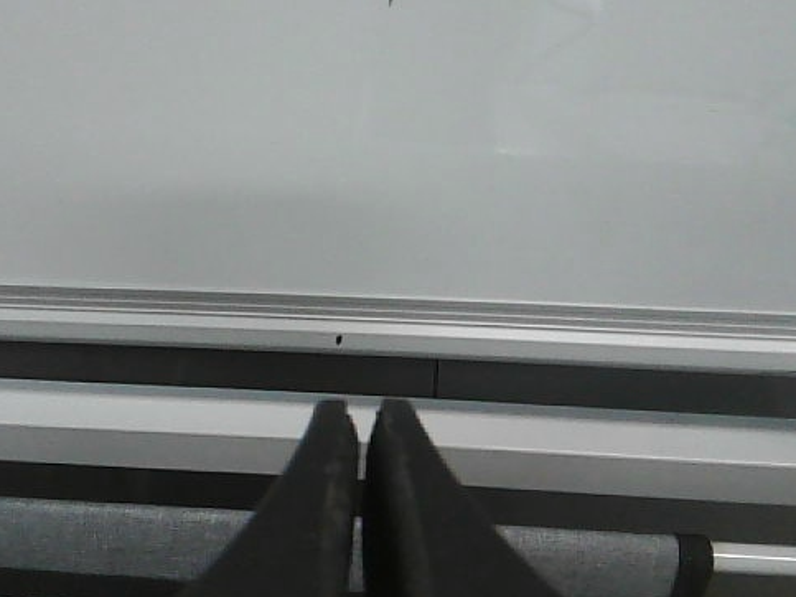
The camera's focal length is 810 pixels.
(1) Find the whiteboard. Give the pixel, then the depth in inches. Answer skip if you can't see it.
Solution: (363,78), 8.1 in
